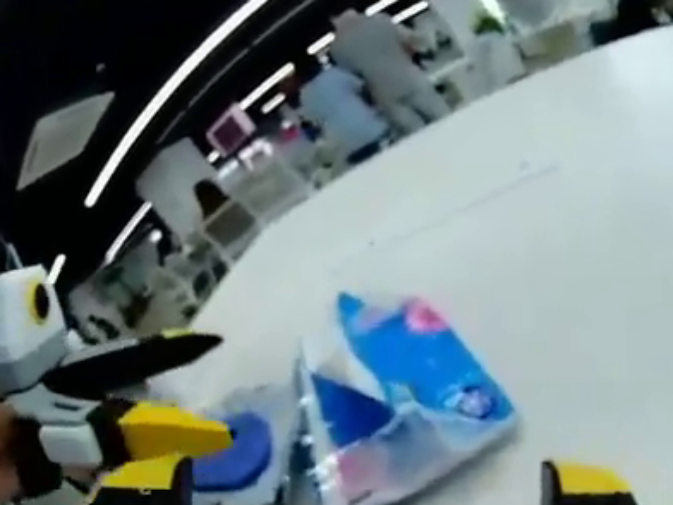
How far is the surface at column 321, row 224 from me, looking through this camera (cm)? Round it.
In camera coordinates, the surface at column 321, row 224 has a depth of 71cm.
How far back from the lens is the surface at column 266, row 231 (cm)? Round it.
Measured from the camera, the surface at column 266, row 231 is 109cm away.
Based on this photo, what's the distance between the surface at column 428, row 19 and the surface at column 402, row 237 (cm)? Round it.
The distance separating the surface at column 428, row 19 and the surface at column 402, row 237 is roughly 573cm.
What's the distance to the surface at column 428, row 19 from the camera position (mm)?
In this image, the depth of the surface at column 428, row 19 is roughly 4671mm.
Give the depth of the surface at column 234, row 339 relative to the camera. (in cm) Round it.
The range from the camera to the surface at column 234, row 339 is 50cm.
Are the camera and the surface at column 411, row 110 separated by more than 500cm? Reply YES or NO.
NO
